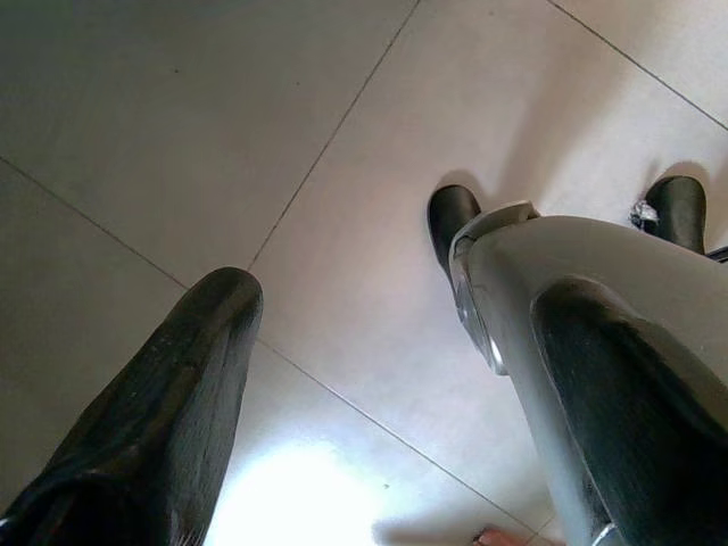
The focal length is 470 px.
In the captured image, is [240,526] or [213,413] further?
[240,526]

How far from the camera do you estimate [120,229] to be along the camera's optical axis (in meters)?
0.637

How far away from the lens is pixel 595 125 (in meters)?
0.563

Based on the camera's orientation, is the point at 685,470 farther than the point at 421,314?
No

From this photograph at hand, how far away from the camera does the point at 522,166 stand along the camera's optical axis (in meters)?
0.574

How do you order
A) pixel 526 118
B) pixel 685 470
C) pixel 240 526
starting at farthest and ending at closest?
pixel 240 526, pixel 526 118, pixel 685 470

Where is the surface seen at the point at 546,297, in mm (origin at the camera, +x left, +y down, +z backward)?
(-38, 6, -99)

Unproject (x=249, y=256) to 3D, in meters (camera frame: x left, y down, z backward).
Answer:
(0.159, -0.018, -0.621)

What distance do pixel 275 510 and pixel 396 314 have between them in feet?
1.203

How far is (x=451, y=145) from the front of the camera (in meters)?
0.572

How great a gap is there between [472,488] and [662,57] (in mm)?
619

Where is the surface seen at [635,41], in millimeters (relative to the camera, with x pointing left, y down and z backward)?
(-320, -274, -550)

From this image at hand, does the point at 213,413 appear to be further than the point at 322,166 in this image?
No

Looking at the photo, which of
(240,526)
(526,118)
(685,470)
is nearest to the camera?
(685,470)

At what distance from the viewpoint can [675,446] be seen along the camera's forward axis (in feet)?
0.203

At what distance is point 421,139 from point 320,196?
0.146 m

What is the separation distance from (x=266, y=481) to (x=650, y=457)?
72.0 cm

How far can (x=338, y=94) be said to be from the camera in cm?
56.8

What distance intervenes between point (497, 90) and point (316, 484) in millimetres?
602

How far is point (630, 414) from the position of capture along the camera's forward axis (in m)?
0.070

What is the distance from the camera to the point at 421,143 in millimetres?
573

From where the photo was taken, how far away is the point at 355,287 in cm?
61.9

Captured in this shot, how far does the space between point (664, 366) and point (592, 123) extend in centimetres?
58.1
